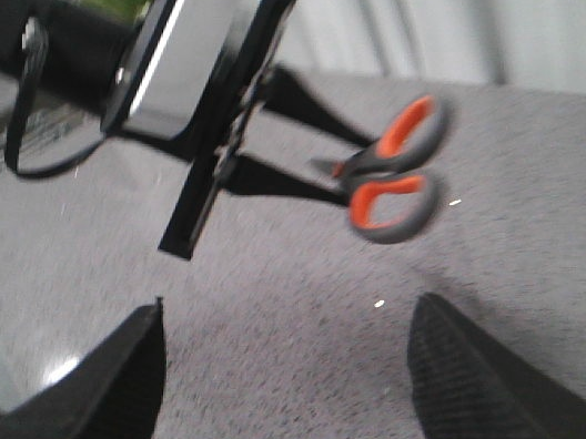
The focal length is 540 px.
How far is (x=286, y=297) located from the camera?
0.50 meters

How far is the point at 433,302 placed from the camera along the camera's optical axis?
4.26 inches

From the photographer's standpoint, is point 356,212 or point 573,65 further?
point 573,65

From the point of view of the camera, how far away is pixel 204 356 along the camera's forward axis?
1.570ft

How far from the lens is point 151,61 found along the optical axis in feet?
0.68

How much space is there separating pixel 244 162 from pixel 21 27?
0.12 meters

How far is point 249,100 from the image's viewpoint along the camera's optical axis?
27.2 centimetres

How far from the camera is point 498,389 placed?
0.255 ft

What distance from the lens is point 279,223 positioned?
0.60 meters

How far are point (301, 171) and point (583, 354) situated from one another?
0.39 m

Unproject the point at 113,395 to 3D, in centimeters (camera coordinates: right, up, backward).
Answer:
(-2.7, -2.6, -8.4)

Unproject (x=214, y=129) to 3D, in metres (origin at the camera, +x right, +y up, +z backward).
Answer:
(-0.039, 0.045, -0.267)

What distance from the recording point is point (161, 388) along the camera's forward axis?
4.31 inches

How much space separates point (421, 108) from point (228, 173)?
0.11 metres

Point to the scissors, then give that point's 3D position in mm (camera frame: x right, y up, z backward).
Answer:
(390,170), at (52, 26, -289)

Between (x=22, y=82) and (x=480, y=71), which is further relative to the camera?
(x=480, y=71)

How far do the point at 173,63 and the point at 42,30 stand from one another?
0.09m
